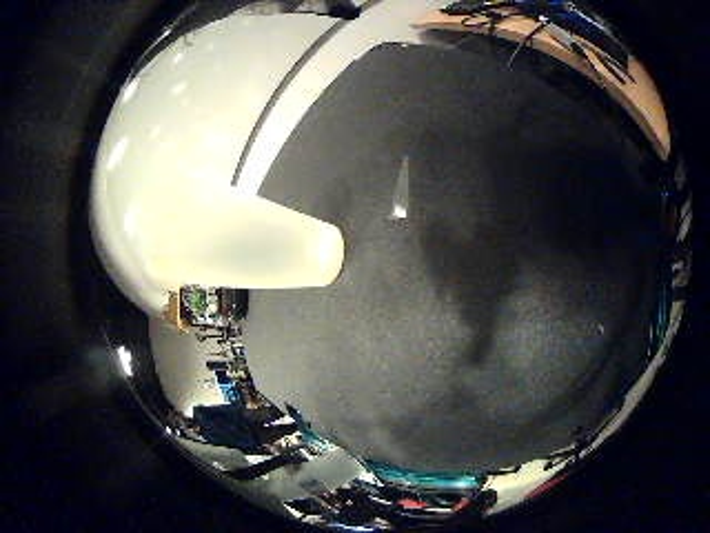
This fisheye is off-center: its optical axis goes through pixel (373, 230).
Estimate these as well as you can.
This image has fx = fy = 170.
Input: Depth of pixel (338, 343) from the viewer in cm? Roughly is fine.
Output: ~15 cm.
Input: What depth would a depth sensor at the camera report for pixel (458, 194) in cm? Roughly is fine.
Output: ~12 cm.
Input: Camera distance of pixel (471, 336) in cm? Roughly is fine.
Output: ~9 cm.
